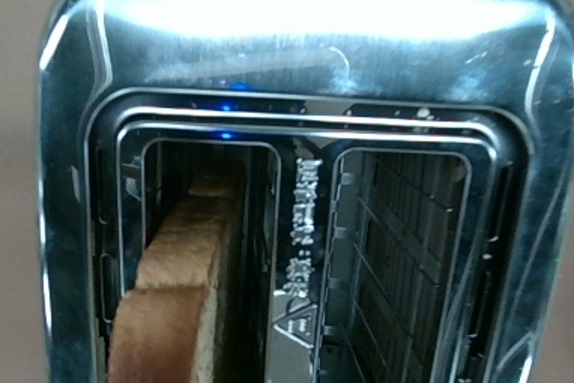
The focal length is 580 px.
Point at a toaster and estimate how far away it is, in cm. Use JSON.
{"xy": [388, 74], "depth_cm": 14.5}
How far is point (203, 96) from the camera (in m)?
0.148
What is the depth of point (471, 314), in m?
0.172
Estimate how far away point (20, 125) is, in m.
0.330
